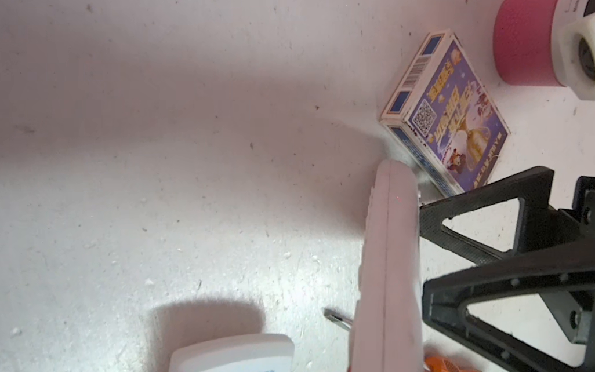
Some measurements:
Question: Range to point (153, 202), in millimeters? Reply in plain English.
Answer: That's 161 mm.

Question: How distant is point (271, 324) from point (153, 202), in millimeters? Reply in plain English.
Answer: Just about 78 mm.

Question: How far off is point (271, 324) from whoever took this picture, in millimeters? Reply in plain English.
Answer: Point (271, 324) sits about 196 mm away.

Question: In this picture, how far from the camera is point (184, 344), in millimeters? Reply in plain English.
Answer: It's 177 mm away.

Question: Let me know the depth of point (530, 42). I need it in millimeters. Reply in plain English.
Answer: Around 218 mm.

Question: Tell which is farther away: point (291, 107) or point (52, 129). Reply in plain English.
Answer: Probably point (291, 107).

